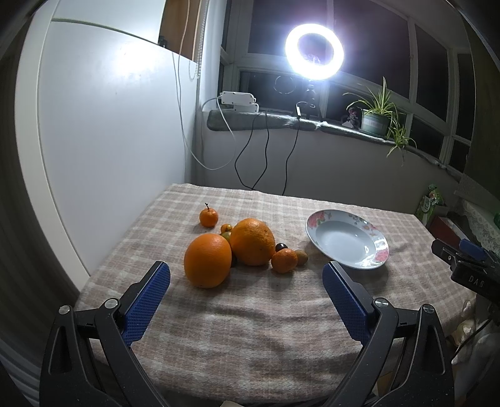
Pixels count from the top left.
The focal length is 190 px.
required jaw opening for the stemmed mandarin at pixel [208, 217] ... 38 millimetres
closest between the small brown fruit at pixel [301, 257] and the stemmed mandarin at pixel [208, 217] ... the small brown fruit
